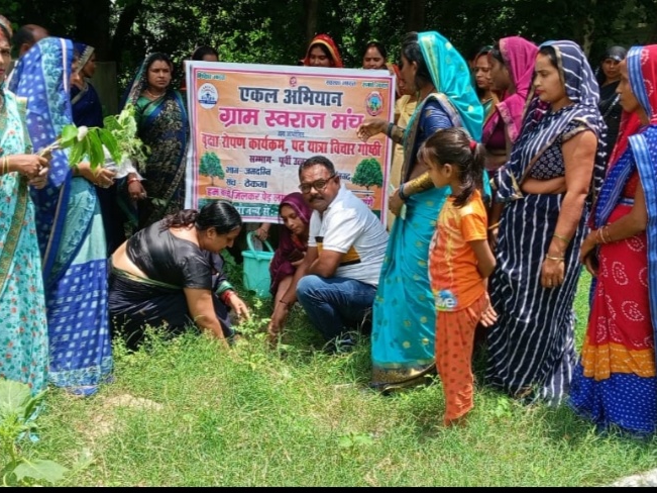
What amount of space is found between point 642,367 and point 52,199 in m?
2.65

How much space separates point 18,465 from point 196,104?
2.91 metres

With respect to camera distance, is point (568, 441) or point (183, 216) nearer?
point (568, 441)

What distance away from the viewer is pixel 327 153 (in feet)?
18.4

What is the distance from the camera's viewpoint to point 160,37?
1172 centimetres

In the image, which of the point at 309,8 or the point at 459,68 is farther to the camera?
the point at 309,8

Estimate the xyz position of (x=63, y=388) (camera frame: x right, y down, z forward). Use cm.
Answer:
(-122, 65, 403)

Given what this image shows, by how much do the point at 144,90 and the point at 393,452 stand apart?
333cm

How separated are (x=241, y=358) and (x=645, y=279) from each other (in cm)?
202

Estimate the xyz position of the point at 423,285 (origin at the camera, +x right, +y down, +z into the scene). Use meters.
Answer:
(0.44, 0.18, 4.10)

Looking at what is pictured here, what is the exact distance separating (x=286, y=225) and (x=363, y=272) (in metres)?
0.65

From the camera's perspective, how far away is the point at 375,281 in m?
4.78

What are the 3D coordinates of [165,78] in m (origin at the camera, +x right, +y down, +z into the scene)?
(-1.08, -1.11, 5.79)

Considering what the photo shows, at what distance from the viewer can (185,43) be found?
11839mm

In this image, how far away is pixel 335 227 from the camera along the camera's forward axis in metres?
4.65

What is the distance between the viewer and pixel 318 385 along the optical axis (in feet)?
14.1

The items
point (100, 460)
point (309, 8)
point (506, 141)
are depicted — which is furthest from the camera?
point (309, 8)

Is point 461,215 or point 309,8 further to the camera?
point 309,8

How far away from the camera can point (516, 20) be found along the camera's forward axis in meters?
9.99

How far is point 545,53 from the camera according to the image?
3.76 metres

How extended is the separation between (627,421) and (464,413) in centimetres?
66

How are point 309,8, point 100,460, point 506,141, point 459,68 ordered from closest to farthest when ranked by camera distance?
point 100,460 → point 459,68 → point 506,141 → point 309,8

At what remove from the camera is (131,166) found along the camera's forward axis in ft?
17.1
